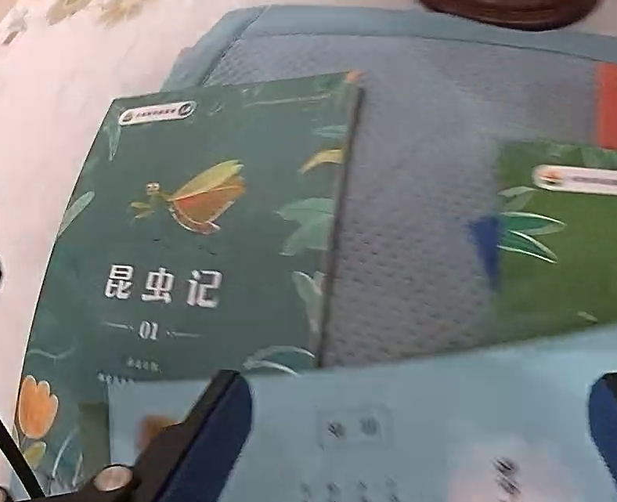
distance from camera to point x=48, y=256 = 10 in
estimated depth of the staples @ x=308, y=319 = no staples in view
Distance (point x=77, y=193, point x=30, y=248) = 2 in
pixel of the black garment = no black garment in this image
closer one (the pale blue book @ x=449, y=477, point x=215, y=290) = the pale blue book @ x=449, y=477
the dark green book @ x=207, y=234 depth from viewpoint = 9 in
